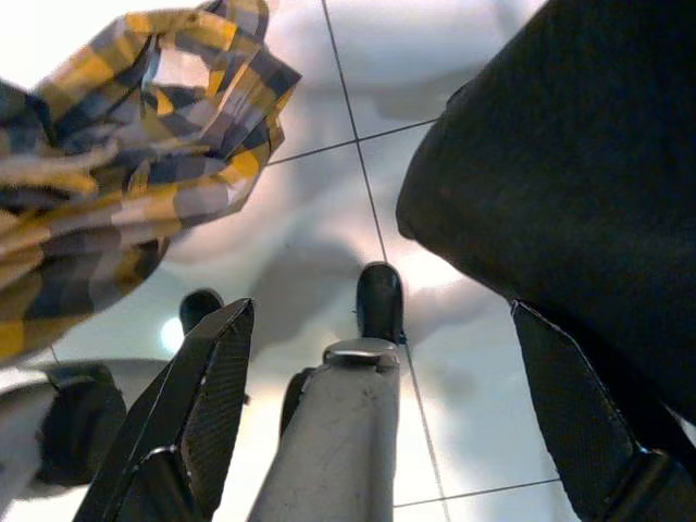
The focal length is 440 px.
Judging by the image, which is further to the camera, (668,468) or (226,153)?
(226,153)

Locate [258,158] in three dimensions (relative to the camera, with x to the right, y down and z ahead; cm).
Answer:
(-12.1, -12.8, 59.4)

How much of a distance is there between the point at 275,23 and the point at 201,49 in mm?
115

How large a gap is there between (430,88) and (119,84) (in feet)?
1.449

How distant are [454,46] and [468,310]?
0.383 meters

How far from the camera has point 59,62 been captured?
68.8 centimetres

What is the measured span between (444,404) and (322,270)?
0.909 ft

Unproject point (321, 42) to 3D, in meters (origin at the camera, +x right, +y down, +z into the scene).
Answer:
(-0.039, -0.306, 0.641)

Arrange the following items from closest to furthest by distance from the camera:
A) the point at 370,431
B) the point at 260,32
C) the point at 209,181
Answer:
the point at 370,431
the point at 209,181
the point at 260,32

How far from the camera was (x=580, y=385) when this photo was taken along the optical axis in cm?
7.7

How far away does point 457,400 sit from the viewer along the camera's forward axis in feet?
2.188

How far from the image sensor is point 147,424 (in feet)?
0.232

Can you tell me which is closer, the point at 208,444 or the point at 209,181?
the point at 208,444

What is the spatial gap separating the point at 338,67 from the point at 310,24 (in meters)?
0.075

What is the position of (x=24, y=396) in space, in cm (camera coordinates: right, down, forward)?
(-23.7, 10.6, 32.0)

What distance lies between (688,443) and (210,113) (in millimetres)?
586

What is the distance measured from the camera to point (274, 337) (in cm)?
68.5

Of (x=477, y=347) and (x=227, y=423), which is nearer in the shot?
(x=227, y=423)

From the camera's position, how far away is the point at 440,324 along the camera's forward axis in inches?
25.91

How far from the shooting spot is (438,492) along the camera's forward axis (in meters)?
0.685

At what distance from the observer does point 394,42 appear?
63.3 centimetres

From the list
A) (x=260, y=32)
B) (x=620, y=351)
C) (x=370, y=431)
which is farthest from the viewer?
(x=260, y=32)

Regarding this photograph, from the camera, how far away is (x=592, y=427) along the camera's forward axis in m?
0.075
